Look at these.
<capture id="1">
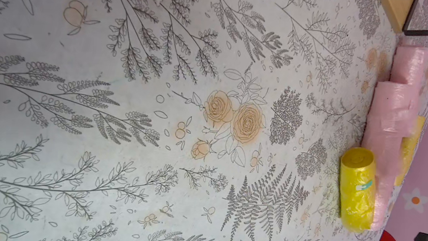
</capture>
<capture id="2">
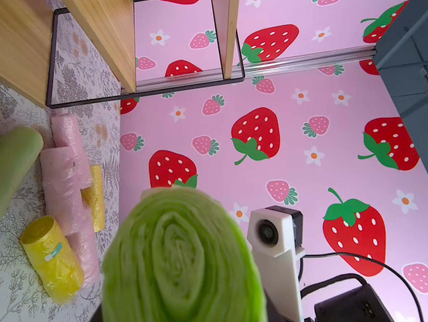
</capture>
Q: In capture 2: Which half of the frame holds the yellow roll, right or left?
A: left
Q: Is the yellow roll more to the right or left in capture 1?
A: right
